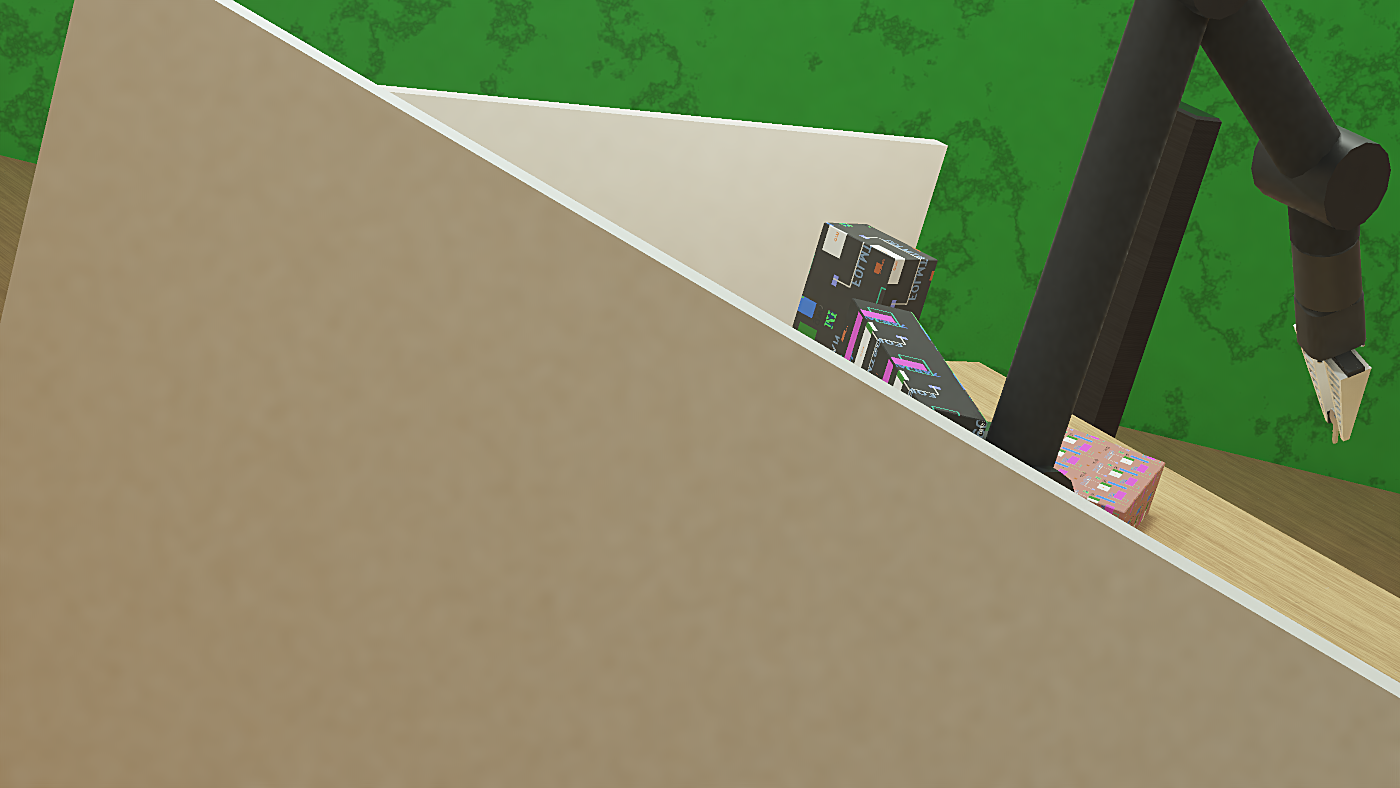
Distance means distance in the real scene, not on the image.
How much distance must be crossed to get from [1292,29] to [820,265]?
9.941 ft

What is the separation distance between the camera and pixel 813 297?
3.15 meters

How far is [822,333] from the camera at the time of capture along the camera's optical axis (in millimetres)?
3145

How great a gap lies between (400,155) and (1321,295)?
2.913 ft

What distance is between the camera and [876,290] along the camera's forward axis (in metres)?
3.10

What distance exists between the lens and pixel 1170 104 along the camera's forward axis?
2526 mm

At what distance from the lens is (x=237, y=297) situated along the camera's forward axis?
2.42m

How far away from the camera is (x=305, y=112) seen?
2.36 meters

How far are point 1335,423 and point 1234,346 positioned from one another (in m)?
3.30

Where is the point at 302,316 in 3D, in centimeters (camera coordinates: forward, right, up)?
(236.0, -29.6, 5.8)

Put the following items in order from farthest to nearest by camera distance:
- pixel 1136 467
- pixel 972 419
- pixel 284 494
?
pixel 1136 467
pixel 972 419
pixel 284 494

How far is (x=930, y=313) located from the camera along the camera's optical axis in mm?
6051

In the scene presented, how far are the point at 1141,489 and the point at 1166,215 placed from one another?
4.175 feet

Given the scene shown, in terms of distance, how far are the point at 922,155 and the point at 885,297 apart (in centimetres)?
48.4

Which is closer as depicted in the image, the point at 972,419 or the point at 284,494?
the point at 284,494

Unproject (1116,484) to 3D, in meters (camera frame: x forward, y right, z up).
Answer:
(2.989, 0.393, -0.085)

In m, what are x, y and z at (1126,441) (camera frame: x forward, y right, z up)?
(6.075, 0.818, -0.091)

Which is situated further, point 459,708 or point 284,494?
point 284,494

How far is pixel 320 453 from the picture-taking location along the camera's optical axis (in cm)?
234.2

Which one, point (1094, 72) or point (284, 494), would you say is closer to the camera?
point (284, 494)

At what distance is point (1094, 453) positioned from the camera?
3.07 m

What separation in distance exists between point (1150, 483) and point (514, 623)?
1.03 meters

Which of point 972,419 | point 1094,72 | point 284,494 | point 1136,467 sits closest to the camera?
point 284,494
